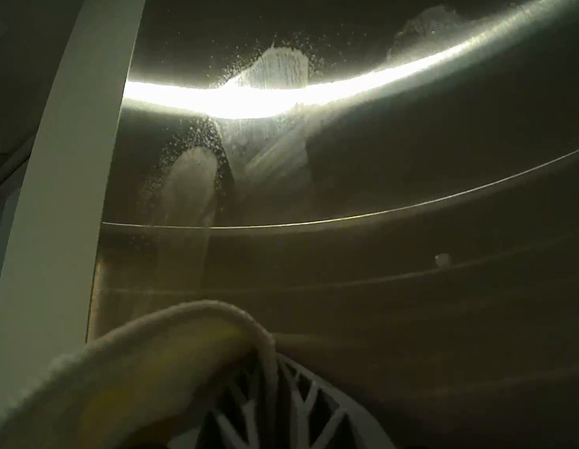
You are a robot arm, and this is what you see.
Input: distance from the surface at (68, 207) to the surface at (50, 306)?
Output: 9.5 centimetres
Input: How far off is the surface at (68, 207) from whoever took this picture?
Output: 34.4 centimetres
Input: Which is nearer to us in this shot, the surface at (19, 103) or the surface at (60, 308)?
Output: the surface at (60, 308)
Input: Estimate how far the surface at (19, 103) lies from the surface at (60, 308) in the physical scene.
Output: 150.0 centimetres
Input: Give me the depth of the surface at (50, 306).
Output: 30.2 centimetres
